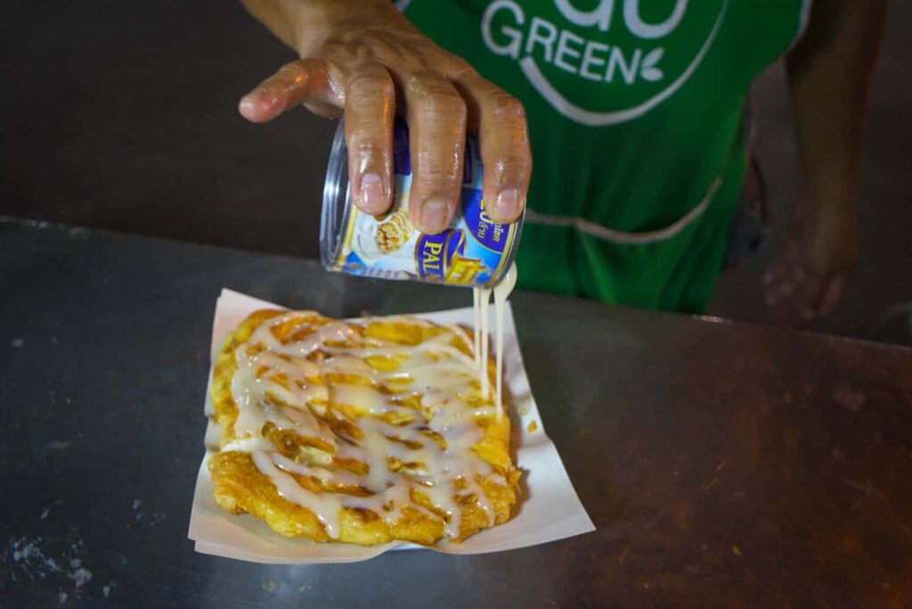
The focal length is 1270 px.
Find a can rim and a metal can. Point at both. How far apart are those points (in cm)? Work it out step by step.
Can rim: pixel (335, 199), depth ≈ 54.9 cm
Metal can: pixel (401, 239), depth ≈ 53.5 cm
Gap in the image plane ≈ 3.4 cm
Depth gap = 54.9 - 53.5 = 1.4 cm
Total distance = √(gap in the image plane² + depth gap²) = √(3.4² + 1.4²) = 3.7 cm
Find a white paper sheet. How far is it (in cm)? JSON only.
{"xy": [533, 459], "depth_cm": 63.0}
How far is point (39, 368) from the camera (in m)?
0.644
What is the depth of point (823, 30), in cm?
76.2
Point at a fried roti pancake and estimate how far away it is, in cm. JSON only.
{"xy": [359, 431], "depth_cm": 62.5}
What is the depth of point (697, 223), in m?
0.806
